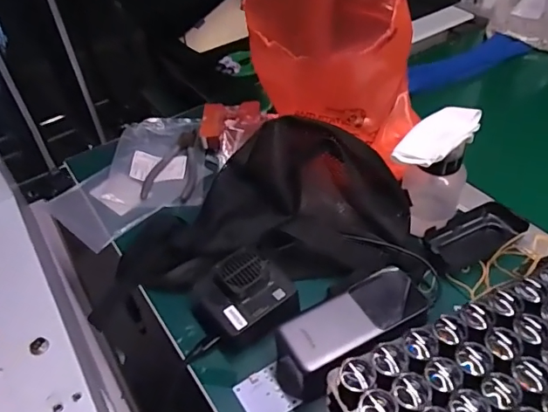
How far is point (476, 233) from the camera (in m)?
0.508
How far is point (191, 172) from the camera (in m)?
0.645
